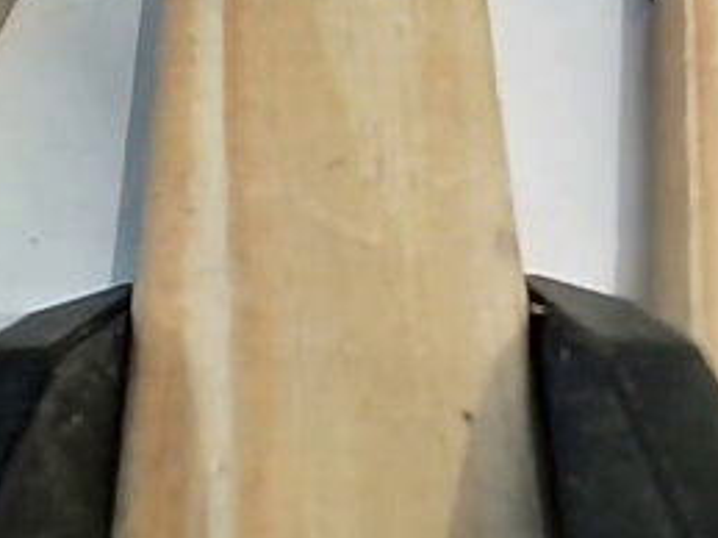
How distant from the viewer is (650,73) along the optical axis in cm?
12.0

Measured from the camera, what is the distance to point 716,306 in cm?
9.5

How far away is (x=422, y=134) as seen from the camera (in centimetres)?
9.5

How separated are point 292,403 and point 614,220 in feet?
0.180

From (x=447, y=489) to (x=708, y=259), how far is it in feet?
0.145

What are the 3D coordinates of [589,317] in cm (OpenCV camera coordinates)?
(2.3, 0.5, 8.3)

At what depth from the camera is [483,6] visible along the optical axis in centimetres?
10.3

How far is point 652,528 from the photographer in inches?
2.49

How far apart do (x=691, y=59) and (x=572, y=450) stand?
59 mm

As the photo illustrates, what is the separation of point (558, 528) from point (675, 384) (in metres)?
0.019

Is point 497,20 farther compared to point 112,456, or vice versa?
point 497,20

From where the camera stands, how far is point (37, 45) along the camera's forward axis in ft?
0.384

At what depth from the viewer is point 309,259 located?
0.087m

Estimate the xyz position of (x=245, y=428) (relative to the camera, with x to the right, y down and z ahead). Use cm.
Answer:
(-1.1, 1.5, 7.9)

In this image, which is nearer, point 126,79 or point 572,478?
point 572,478

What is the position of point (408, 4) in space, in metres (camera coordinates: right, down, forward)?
(0.006, -0.032, 0.102)

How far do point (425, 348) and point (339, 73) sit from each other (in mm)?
35

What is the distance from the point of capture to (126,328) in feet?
0.288

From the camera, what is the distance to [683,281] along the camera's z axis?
0.322ft

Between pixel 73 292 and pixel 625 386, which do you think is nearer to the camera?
pixel 625 386

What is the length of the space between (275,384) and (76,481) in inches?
0.77
